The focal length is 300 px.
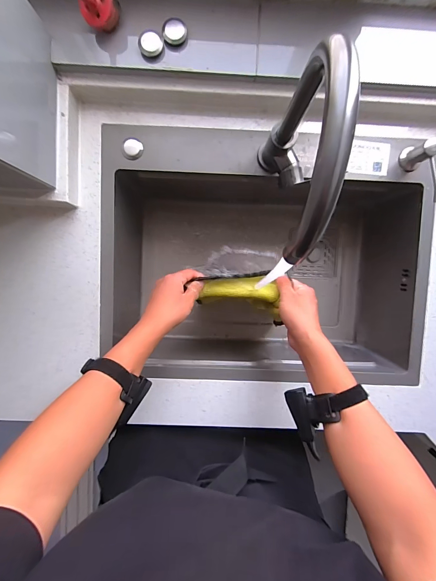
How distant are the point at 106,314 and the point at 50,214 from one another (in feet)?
0.647

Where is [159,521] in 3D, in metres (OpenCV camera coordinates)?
(-0.054, 0.214, 0.280)

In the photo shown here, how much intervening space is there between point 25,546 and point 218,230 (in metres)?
0.633

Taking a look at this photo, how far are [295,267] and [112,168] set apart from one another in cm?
48.6

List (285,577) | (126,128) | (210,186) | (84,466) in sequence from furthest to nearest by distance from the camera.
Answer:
1. (210,186)
2. (126,128)
3. (84,466)
4. (285,577)

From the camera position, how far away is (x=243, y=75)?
468 mm

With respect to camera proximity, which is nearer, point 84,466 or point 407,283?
point 84,466

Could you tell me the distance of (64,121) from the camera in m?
0.481

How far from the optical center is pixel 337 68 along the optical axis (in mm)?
211

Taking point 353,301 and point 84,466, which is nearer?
point 84,466

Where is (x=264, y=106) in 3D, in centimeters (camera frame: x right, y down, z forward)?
(8.1, -31.5, 51.7)

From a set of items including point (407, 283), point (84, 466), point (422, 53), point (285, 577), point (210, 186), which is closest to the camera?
point (285, 577)

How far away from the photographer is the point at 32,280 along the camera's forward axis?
0.544 metres

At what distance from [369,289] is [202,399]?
1.538ft

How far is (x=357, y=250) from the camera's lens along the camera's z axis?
758 millimetres

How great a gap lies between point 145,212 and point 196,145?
253 mm

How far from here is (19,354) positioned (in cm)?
56.2

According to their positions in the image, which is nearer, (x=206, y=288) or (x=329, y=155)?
(x=329, y=155)

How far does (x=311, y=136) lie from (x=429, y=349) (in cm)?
44.9

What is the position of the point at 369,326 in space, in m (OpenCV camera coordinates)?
(0.358, 0.085, 0.712)

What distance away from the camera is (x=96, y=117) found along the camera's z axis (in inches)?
20.38

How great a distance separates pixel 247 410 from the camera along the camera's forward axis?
22.04 inches

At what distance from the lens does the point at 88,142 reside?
1.700ft
